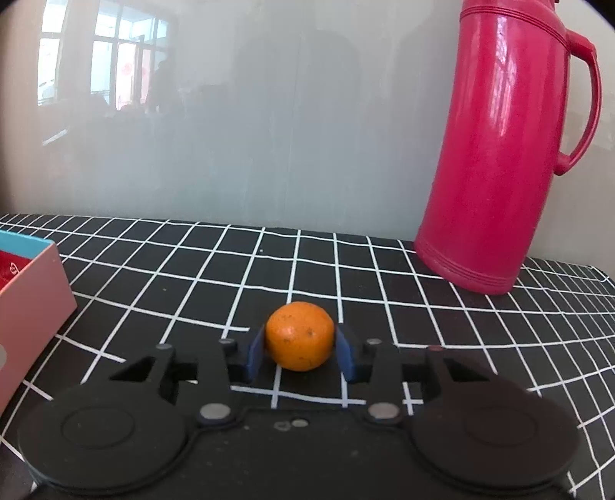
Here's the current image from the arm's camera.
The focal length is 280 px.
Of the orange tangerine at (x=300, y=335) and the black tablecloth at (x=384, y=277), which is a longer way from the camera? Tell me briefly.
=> My answer is the black tablecloth.
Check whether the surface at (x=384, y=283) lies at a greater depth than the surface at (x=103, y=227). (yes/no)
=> No
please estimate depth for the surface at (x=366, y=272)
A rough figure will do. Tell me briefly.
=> I'd estimate 26 cm.
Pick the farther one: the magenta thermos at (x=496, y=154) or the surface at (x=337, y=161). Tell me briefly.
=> the surface at (x=337, y=161)
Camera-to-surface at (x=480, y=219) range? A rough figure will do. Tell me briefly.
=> That's 22 cm.
